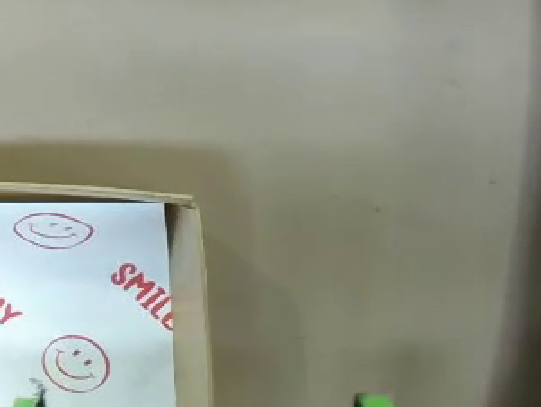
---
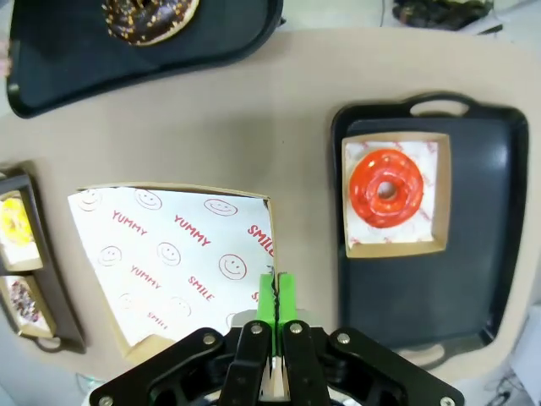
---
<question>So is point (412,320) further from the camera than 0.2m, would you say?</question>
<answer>yep</answer>
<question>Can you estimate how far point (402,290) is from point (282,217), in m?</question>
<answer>As the crow flies, point (282,217) to point (402,290) is 0.208m.</answer>
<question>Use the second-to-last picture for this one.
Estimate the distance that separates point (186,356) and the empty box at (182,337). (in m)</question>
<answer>The real-world distance between point (186,356) and the empty box at (182,337) is approximately 0.005m.</answer>
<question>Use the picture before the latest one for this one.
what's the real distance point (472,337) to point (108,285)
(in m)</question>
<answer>Point (472,337) and point (108,285) sit about 0.096m from each other.</answer>
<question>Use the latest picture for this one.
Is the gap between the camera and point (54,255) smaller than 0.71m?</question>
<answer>yep</answer>
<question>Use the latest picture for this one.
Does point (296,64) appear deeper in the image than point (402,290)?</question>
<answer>nope</answer>
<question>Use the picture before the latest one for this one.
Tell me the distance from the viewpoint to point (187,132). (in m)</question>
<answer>The distance between the lens and point (187,132) is 0.147m.</answer>
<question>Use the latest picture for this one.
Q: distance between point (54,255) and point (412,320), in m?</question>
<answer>The direct distance between point (54,255) and point (412,320) works out to 0.625m.</answer>
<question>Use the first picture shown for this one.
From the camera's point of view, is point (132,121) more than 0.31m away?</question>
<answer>nope</answer>
